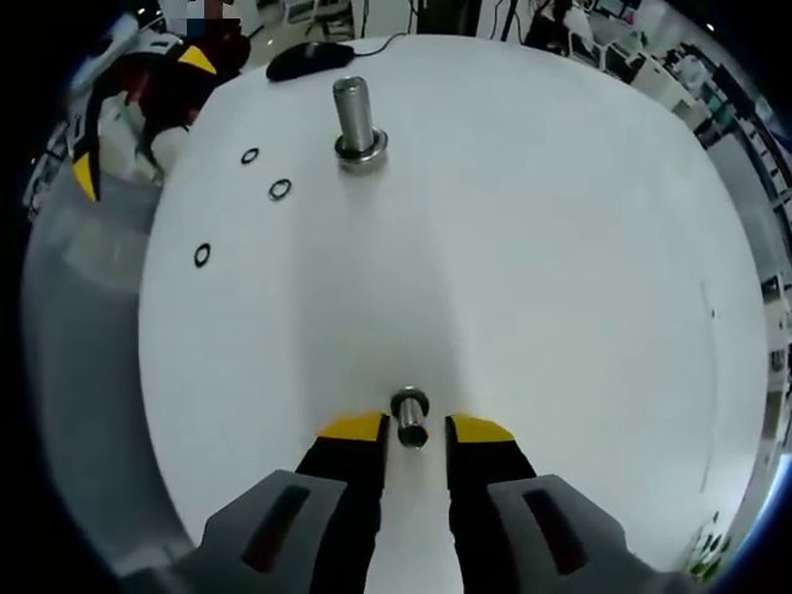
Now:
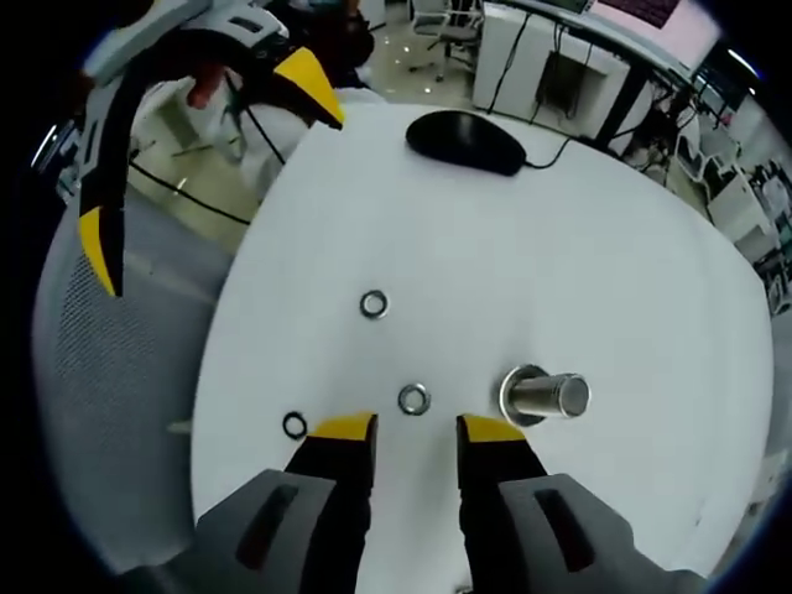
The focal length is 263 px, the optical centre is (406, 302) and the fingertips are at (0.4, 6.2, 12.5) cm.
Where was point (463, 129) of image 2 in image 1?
[309, 51]
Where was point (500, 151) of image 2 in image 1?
[335, 54]
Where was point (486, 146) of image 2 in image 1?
[327, 55]
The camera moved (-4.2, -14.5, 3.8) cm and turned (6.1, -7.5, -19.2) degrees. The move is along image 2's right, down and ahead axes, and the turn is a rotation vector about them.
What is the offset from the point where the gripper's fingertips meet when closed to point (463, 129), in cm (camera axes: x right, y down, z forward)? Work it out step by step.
Same point in image 1: (309, 51)
Lens distortion: too large to triangulate
Estimated depth: about 19.0 cm
Right of the camera: about 5.0 cm
Down from the camera: about -15.1 cm
From the fingertips = (right, down, depth) - fingertips = (5.0, -15.1, 19.0) - (0.4, 6.2, 12.5) = (4.6, -21.3, 6.5) cm
Is that point where the fingertips would close? no
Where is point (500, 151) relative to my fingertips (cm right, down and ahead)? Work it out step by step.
Same point in image 1: (335, 54)
Lens distortion: too large to triangulate
Estimated depth: about 19.3 cm
Right of the camera: about 8.3 cm
Down from the camera: about -13.2 cm
From the fingertips = (right, down, depth) - fingertips = (8.3, -13.2, 19.3) - (0.4, 6.2, 12.5) = (7.9, -19.4, 6.8) cm
Is that point where the fingertips would close? no
